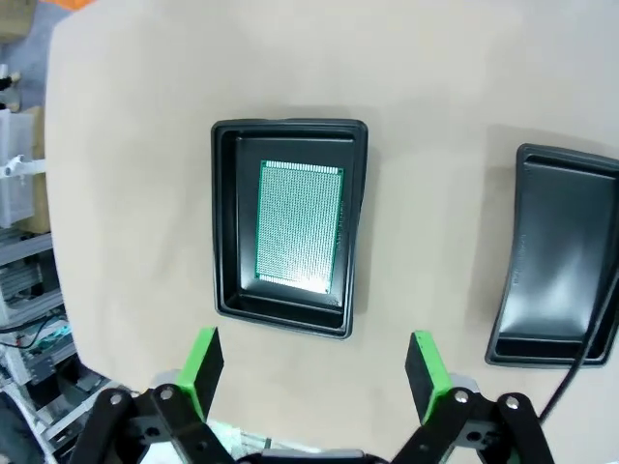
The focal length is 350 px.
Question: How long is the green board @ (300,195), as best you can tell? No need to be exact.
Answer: 0.12 meters.

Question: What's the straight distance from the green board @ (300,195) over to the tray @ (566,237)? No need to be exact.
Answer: 0.25 meters.

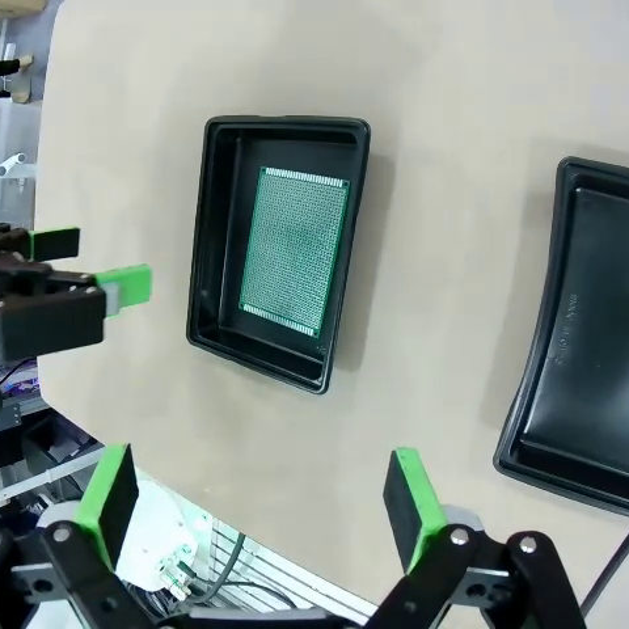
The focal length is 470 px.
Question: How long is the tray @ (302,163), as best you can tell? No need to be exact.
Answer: 0.19 meters.

